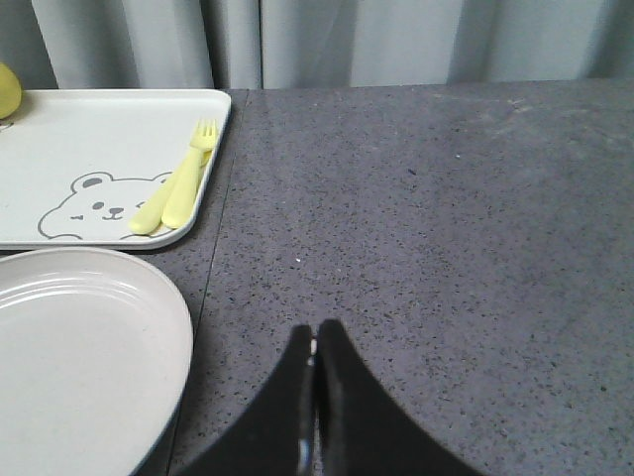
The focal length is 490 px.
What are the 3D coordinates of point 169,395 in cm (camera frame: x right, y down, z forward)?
(-7.9, 9.2, 26.8)

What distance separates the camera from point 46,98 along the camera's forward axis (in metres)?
0.573

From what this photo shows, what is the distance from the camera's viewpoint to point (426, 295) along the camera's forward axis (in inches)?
13.24

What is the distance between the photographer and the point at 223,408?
10.83 inches

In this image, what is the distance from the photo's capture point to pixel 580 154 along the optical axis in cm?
47.4

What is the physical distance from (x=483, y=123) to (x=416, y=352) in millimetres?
316

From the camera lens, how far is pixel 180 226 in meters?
0.376

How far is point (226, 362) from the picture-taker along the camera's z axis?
29.8 centimetres

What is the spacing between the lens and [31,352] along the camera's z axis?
12.00 inches

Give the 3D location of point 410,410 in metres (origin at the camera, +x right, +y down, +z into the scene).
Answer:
(0.053, 0.101, 0.271)

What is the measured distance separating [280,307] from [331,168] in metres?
0.177

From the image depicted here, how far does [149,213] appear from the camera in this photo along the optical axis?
0.397 meters

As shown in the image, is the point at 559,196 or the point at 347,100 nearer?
the point at 559,196

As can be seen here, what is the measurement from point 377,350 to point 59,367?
7.57 inches

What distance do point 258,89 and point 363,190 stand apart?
0.244 m

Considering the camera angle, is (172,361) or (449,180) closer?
(172,361)

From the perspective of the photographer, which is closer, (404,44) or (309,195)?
(309,195)

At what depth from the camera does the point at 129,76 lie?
61.5 centimetres

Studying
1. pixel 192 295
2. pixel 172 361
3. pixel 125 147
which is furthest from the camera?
pixel 125 147

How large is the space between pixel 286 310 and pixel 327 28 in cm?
38.7

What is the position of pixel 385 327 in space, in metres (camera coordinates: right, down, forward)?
(0.046, 0.065, 0.315)

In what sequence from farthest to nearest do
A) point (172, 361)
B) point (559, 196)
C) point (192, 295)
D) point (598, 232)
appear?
1. point (559, 196)
2. point (598, 232)
3. point (192, 295)
4. point (172, 361)

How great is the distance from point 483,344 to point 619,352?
3.16 inches
